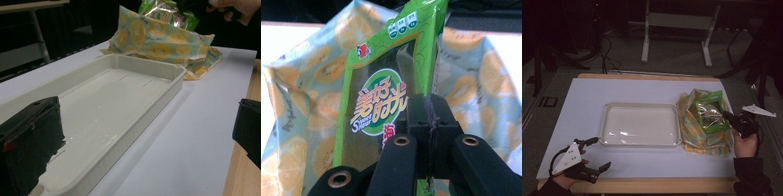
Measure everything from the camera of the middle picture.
<question>Which sits closer to the camera, the spot at (349, 25) or the green snack packet near (389, 90), in this frame?</question>
<answer>the green snack packet near (389, 90)</answer>
<question>What's nearer the camera in this picture, the spot at (328, 126) or the spot at (512, 28)?</question>
<answer>the spot at (328, 126)</answer>
<question>If I drew a straight line from the spot at (512, 28) to the green snack packet near (389, 90), how long would it be? No need to be exact. Write numbers in words.</question>
<answer>one hundred seventy-four centimetres</answer>
<question>how much further back is the spot at (494, 23) compared to the spot at (454, 73)
No need to be exact. Write numbers in words.</question>
<answer>one hundred thirty-four centimetres</answer>
<question>In three-dimensional space, how far apart are the spot at (454, 73) and the spot at (328, 126)? No need to be exact. Write numbers in words.</question>
<answer>fifteen centimetres</answer>
